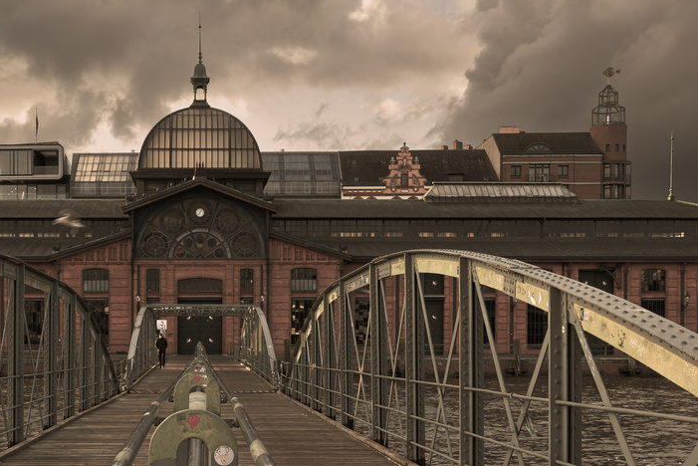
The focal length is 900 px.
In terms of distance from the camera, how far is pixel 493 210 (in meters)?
52.0

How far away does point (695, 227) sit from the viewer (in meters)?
52.6

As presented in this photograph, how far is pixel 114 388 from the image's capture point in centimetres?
2399

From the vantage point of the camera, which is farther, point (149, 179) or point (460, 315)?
point (149, 179)

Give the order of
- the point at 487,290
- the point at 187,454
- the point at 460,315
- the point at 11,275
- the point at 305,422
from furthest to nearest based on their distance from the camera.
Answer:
the point at 487,290 > the point at 305,422 > the point at 11,275 > the point at 460,315 > the point at 187,454

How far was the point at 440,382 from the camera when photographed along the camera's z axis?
9082mm

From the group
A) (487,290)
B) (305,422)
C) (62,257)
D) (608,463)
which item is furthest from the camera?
(487,290)

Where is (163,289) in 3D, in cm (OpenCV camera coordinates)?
(-919, 277, 4347)

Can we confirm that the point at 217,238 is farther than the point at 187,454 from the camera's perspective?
Yes

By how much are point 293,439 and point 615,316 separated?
808 centimetres

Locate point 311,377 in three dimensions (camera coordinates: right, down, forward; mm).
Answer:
(-848, 3120, 19260)

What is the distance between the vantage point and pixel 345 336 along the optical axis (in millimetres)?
15112

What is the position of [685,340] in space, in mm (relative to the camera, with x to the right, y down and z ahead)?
(1667, 556, 4893)

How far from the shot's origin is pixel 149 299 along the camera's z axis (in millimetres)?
43254

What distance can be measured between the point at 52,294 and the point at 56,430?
235 cm

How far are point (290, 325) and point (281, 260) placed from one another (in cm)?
326

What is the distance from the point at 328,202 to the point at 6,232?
17.9m

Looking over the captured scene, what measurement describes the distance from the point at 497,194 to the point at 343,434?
148ft

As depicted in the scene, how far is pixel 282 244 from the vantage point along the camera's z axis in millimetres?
44764

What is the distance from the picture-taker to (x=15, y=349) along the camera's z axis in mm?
11550

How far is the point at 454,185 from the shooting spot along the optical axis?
190 ft

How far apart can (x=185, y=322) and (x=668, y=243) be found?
26.0 metres
